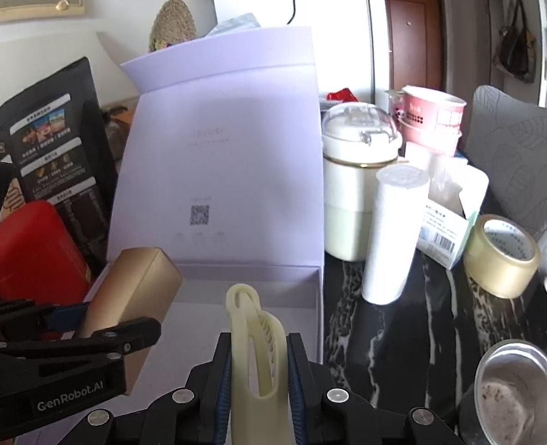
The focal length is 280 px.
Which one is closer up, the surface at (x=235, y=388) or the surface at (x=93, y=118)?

The surface at (x=235, y=388).

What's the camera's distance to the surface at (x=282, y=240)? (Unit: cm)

23.9 centimetres.

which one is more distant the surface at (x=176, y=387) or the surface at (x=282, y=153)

The surface at (x=282, y=153).

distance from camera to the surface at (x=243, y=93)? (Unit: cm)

28.7 centimetres.

